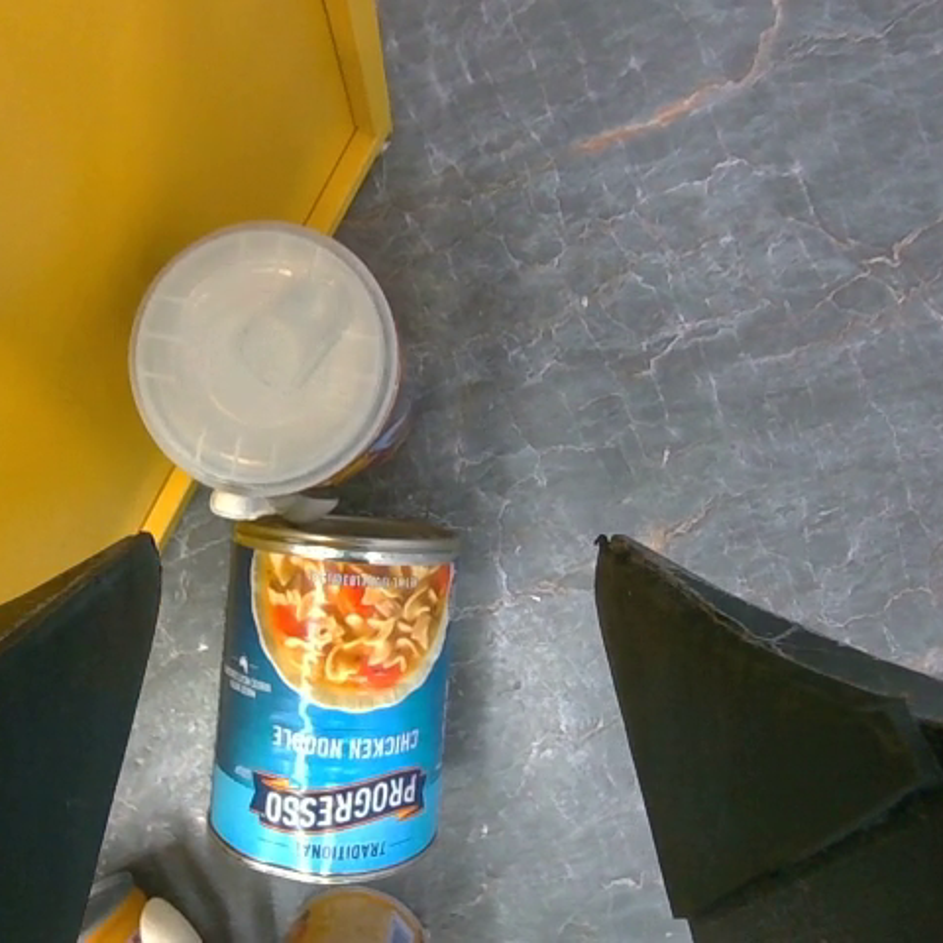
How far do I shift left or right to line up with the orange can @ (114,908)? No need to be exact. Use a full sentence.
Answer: The lateral offset of the orange can @ (114,908) from the gripper fingertips is 10 cm to the left.
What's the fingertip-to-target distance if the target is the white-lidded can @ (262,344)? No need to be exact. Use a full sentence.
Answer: The white-lidded can @ (262,344) lies roughly 7 cm from the fingertips.
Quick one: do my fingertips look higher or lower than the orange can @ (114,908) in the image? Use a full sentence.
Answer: In the image, the fingertips appear higher than the orange can @ (114,908).
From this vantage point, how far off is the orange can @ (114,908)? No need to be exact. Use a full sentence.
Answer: The camera sees the orange can @ (114,908) at a depth of 29 cm.
